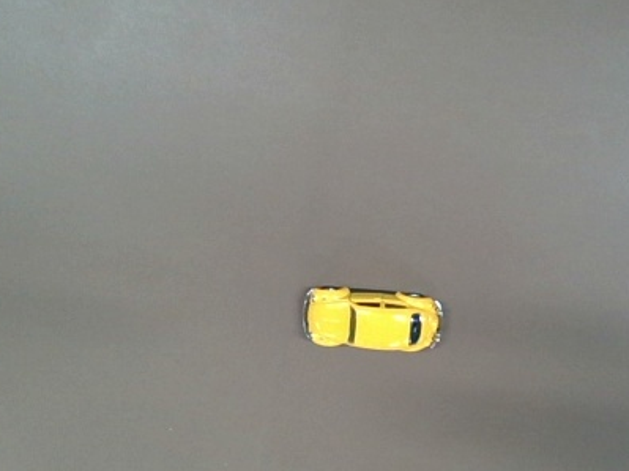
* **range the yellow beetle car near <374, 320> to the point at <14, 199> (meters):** 0.311
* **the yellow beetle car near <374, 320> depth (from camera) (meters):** 0.469
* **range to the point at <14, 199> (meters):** 0.520
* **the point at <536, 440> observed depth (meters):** 0.505
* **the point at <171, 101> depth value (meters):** 0.496
